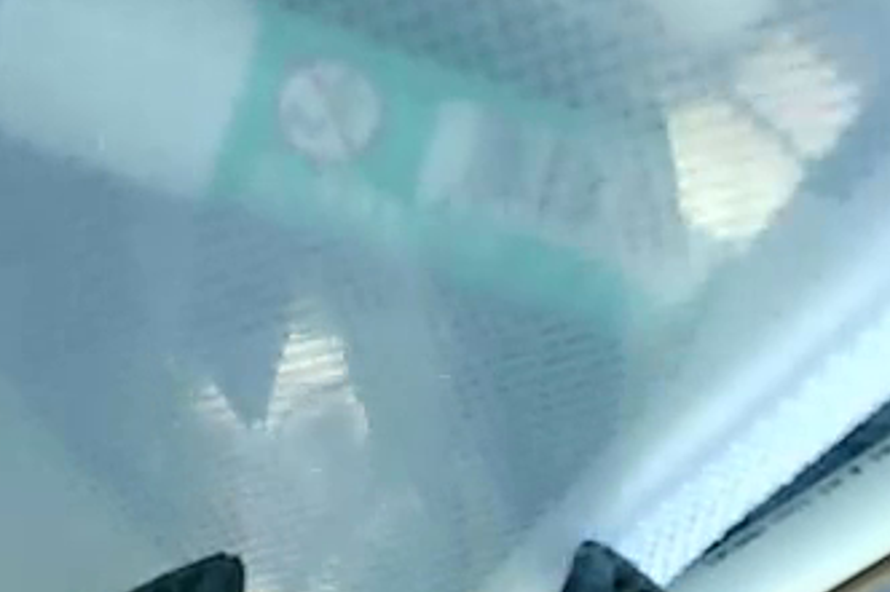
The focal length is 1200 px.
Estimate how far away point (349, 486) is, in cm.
14.3
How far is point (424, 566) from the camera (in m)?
0.146
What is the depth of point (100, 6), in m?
0.120
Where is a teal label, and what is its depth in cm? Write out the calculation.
Location: (376, 145)
Opposite edges: (241, 101), (654, 245)
Size in the image = √((654 - 241)² + (245 - 101)²) = 437 px
Actual size ≈ 4.7 cm
Depth = focal length · actual size / size in the image = 1200 · 4.7 / 437 = 12.9 cm
